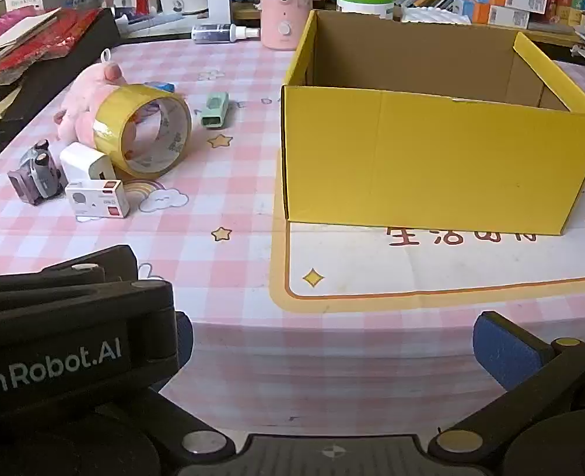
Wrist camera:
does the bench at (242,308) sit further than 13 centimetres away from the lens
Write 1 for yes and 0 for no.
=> 1
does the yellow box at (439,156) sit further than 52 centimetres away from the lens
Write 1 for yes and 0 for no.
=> 0
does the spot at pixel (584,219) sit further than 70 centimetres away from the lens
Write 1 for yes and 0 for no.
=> 0
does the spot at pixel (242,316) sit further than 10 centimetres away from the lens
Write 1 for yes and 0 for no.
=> 1
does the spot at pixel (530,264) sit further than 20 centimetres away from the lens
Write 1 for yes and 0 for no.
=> 1
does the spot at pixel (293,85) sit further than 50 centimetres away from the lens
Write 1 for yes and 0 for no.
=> 0
